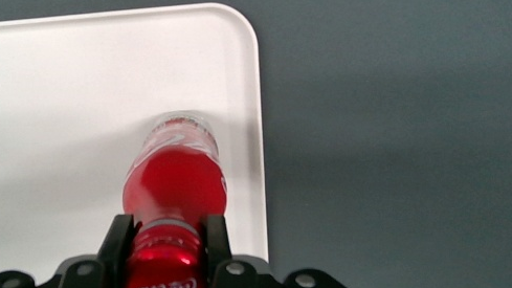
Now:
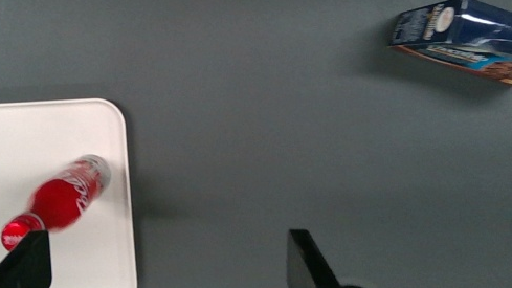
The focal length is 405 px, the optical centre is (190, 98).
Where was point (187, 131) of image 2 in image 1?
[350, 49]
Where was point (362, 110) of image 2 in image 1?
out of view
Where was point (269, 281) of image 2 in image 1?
[451, 261]
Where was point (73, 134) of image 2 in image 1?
[168, 60]
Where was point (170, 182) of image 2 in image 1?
[318, 129]
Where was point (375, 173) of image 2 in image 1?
out of view
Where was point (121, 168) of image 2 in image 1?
[246, 110]
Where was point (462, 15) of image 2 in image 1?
out of view
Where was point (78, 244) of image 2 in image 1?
hidden
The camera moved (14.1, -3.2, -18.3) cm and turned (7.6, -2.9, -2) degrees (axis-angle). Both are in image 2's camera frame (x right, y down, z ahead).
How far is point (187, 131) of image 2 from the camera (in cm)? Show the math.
Match in image 1: (350, 49)
Lens distortion: small
With the camera's turn undone = (350, 49) rotated by (-7.6, 2.9, 2) degrees = (374, 109)
Shift in x = 374 − 187 = 187 px
Pixels from centre = 374 − 190 = 184 px
Depth = (focal length × move right − pixels from centre × move ahead) ÷ shift = (405 × 14.1 − 184 × (-18.3)) ÷ 187 = (5710.5 − (-3367.2)) ÷ 187 = 9077.7 ÷ 187 = 48.5 cm
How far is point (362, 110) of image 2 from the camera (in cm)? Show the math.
Match in image 1: out of view, so can't triangulate
Depth by eye ≈ 47.6 cm
